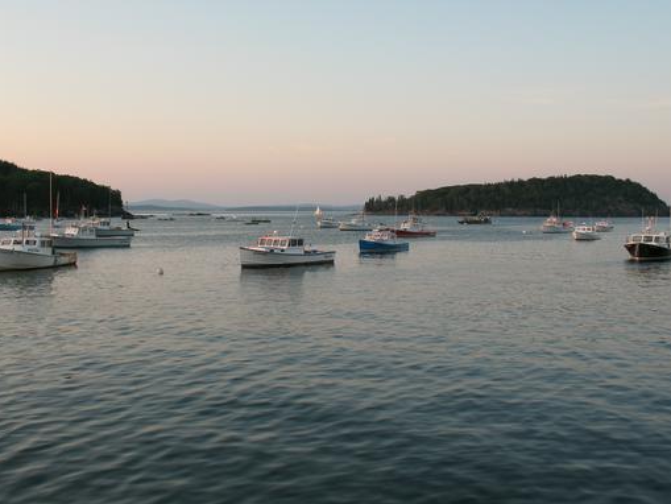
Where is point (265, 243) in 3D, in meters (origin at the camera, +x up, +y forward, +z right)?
(0.97, 71.37, -8.03)

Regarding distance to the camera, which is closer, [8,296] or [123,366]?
[123,366]

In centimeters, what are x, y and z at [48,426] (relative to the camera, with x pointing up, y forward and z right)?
(-511, 1813, -841)

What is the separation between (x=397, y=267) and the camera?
77844 mm

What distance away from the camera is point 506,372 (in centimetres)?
2553

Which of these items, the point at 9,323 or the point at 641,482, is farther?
the point at 9,323

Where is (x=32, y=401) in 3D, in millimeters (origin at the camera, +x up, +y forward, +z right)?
(-4969, 20517, -10062)

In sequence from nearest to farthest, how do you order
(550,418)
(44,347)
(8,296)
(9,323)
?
(550,418) < (44,347) < (9,323) < (8,296)

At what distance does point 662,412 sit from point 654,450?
13.2ft

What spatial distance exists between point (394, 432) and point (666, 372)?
14.0 meters

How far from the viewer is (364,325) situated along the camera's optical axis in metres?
36.9

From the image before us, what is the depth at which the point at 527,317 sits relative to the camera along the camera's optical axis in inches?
1594

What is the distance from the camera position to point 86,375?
24.1 metres

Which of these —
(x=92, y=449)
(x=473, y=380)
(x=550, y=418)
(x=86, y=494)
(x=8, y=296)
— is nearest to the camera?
(x=86, y=494)

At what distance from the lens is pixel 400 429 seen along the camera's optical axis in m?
18.4

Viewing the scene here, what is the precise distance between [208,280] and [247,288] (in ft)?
27.2

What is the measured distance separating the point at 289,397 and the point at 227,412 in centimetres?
252

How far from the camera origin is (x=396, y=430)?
60.1 ft

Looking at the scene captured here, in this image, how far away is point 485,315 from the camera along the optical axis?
40.8 m

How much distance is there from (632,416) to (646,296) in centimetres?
3476

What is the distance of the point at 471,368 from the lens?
1028 inches

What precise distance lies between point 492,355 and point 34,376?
19361 millimetres

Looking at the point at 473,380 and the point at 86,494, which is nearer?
the point at 86,494
